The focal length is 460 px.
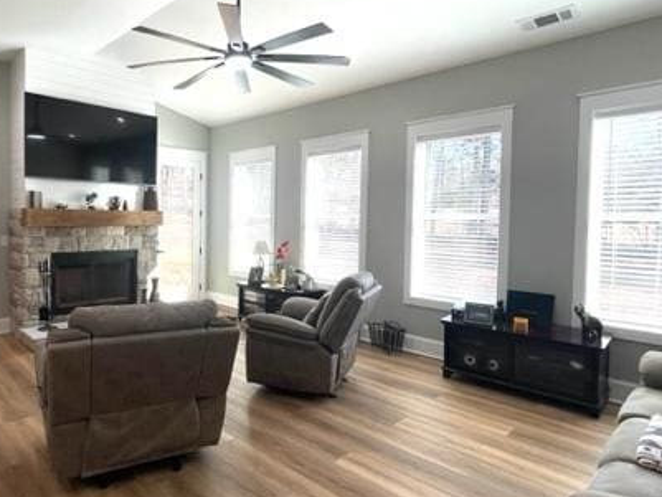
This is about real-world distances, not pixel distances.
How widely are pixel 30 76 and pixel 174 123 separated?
242 cm

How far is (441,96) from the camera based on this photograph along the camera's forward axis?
16.1 ft

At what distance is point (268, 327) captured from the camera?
3.71 m

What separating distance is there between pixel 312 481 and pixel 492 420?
162 cm

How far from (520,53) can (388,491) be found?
3845 millimetres

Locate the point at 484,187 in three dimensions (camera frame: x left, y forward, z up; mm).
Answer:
(-1442, 4728, 597)

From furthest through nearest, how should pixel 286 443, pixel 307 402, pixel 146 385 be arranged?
pixel 307 402 > pixel 286 443 > pixel 146 385

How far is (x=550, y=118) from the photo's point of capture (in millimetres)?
4294

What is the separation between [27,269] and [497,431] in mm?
4770

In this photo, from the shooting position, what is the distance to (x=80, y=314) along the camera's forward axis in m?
2.16

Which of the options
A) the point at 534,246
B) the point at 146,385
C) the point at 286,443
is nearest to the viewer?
the point at 146,385

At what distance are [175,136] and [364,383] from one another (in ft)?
15.6

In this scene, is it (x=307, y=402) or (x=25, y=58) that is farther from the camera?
(x=25, y=58)

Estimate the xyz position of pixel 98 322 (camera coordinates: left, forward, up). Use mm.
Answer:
(1166, 2165, -371)

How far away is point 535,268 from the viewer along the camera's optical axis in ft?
14.5

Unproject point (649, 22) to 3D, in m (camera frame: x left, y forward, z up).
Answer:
(-2.36, 3.85, 1.72)

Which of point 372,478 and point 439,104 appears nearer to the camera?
point 372,478

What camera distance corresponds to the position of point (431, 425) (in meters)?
3.45

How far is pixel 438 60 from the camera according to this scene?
15.4ft

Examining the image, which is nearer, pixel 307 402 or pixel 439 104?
pixel 307 402

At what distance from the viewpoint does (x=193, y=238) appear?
7.25m

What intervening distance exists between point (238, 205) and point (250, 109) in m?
1.47

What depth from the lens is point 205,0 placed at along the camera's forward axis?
3.83 metres
